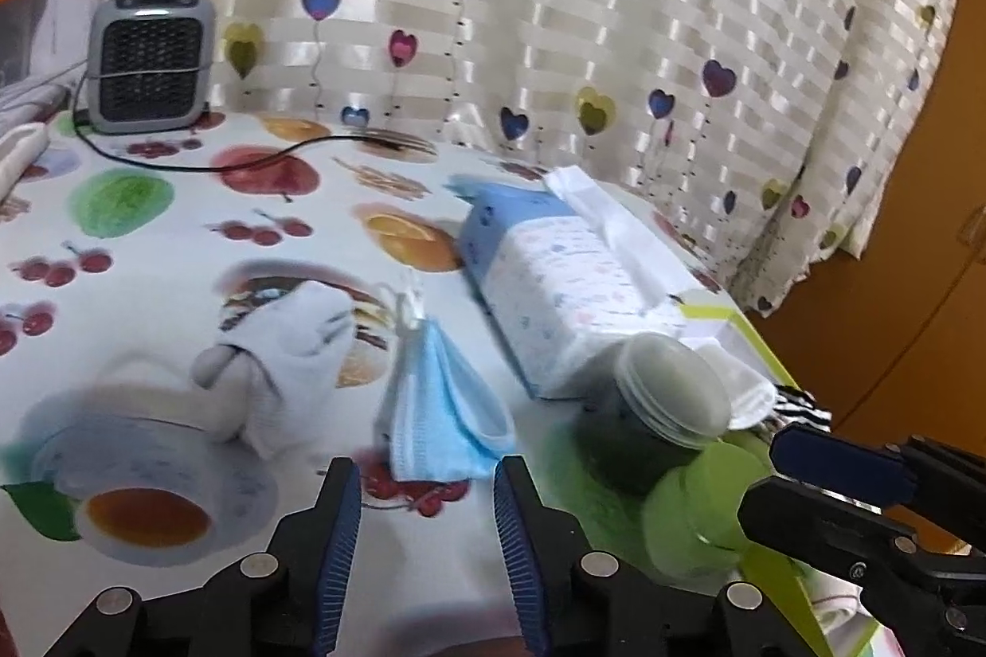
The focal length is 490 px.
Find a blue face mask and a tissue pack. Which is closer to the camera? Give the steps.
Blue face mask: pixel (449, 427), depth ≈ 20.7 cm
Tissue pack: pixel (560, 297), depth ≈ 24.3 cm
Comparison: 20.7 < 24.3
Answer: blue face mask
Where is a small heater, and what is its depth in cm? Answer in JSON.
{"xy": [148, 42], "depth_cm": 31.3}
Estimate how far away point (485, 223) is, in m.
0.307
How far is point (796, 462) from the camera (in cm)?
13.0
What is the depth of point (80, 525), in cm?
14.7
